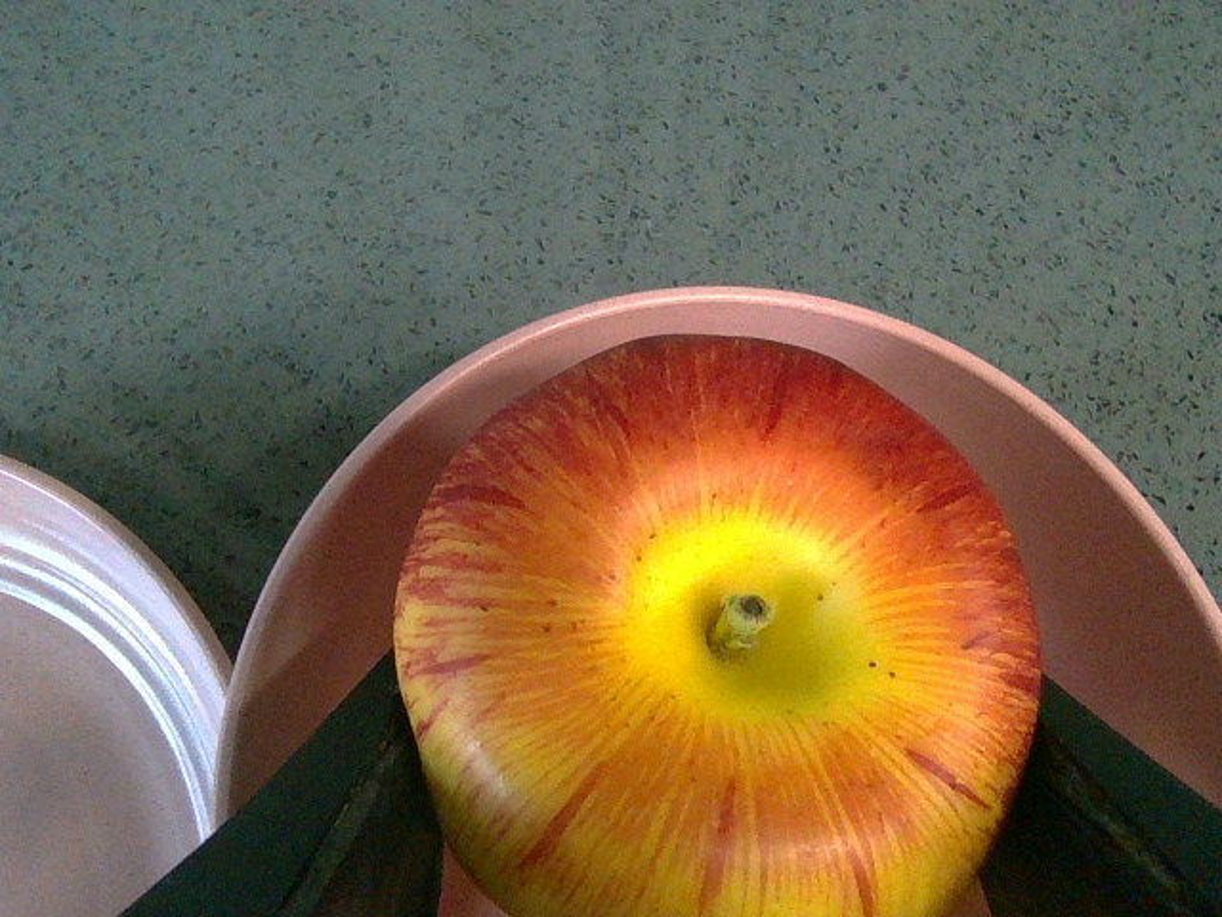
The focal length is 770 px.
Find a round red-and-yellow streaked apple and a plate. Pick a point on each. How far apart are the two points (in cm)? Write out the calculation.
Round red-and-yellow streaked apple: at (718, 639), depth ≈ 7.1 cm
Plate: at (111, 660), depth ≈ 13.5 cm
Gap across the image ≈ 10.1 cm
Depth gap = 13.5 - 7.1 = 6.4 cm
Distance = sqrt(gap across the image^2 + depth gap^2) = sqrt(10.1^2 + 6.4^2) = 12.0 cm
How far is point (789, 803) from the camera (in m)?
0.063
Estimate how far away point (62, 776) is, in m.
0.131
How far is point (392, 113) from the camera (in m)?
0.210
